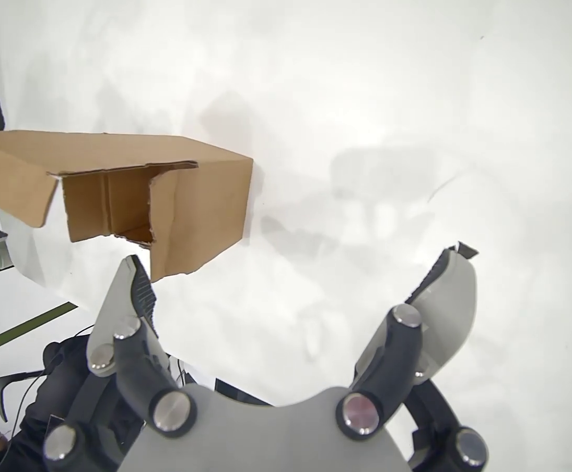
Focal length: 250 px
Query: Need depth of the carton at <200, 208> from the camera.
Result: 167 mm
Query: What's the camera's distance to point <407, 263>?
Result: 208 mm
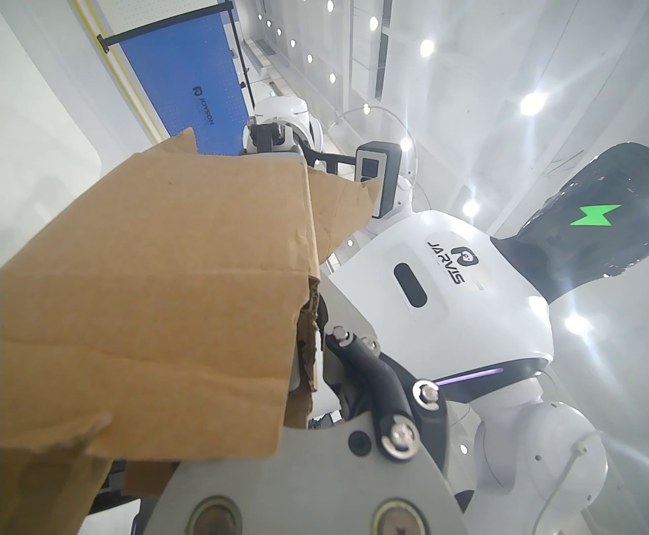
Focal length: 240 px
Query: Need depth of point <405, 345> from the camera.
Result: 313 mm
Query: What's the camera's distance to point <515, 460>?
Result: 258 mm
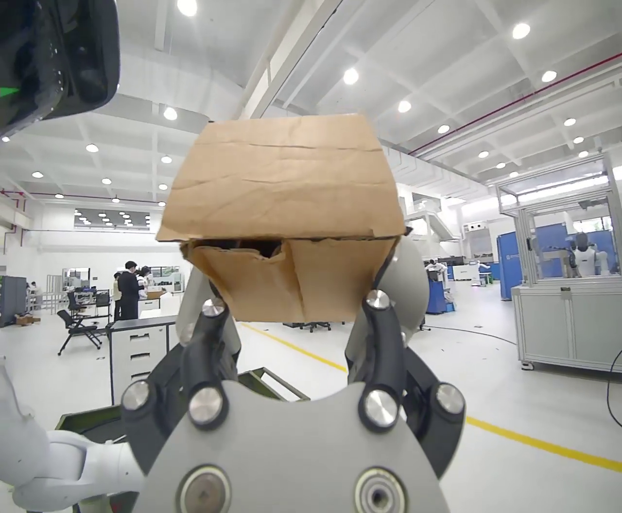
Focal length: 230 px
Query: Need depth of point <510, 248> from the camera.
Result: 4358 mm
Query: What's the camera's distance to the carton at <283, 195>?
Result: 78 mm
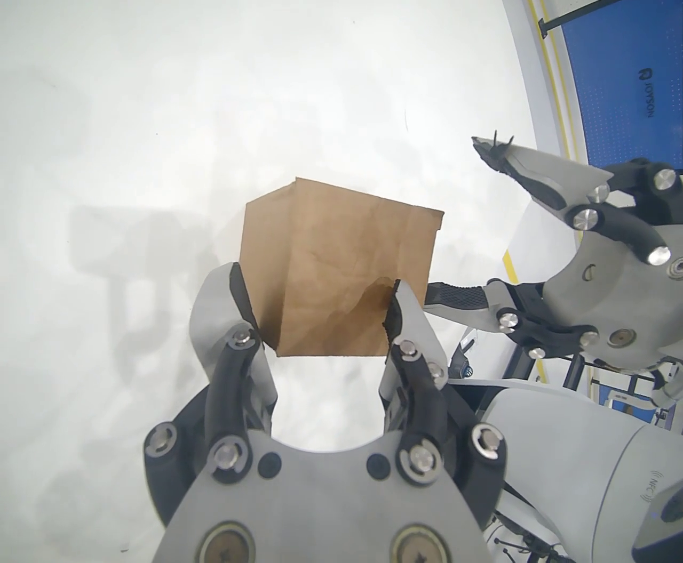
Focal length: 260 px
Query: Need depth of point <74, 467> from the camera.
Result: 135 mm
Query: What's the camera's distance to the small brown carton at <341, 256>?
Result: 120 mm
